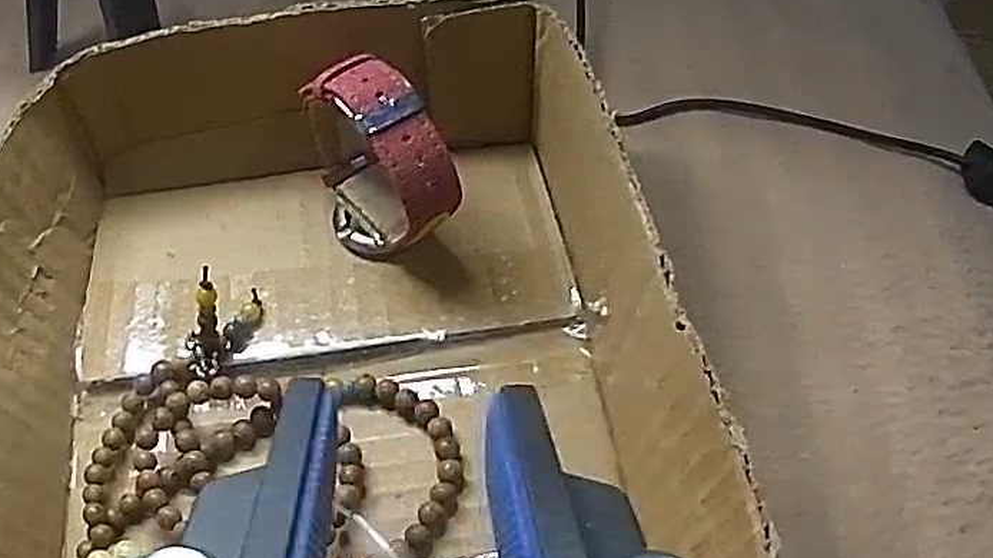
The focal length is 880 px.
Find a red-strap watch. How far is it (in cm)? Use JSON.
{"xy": [385, 158], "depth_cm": 23.8}
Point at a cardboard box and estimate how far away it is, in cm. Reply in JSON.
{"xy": [162, 158], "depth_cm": 30.1}
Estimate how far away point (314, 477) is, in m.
0.099
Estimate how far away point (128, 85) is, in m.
0.282
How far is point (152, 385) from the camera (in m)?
0.249
